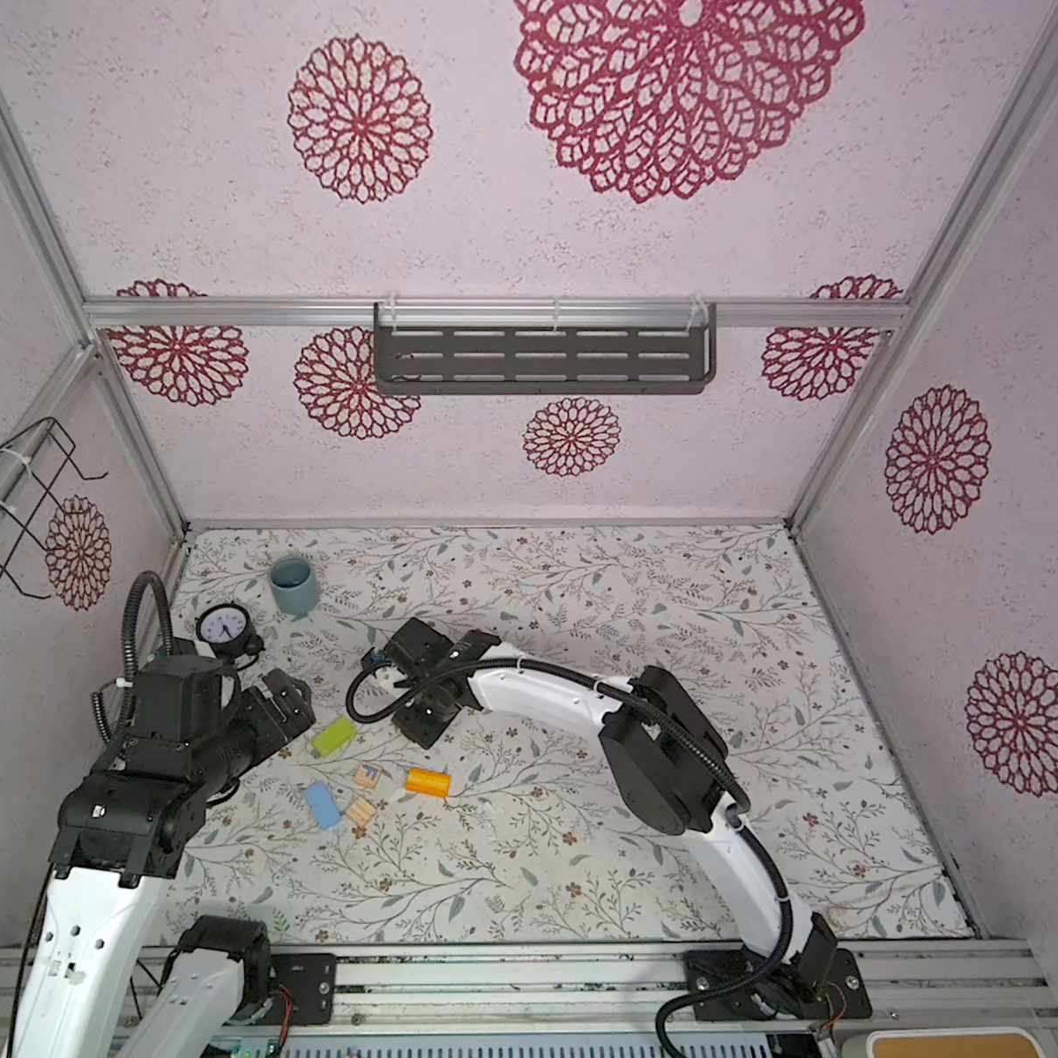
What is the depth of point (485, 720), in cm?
98.2
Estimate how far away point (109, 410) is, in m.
1.045
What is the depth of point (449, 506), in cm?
126.3
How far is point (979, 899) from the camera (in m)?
0.865
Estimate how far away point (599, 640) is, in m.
1.077
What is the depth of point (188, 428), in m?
1.115
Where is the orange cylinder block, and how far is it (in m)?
(436, 785), 0.904 m
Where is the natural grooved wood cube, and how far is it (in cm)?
(361, 810), 87.9 cm
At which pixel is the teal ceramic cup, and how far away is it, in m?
(296, 585), 1.056 m
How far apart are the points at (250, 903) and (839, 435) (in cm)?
115.6
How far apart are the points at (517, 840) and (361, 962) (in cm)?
23.9
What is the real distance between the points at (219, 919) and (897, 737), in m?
0.993
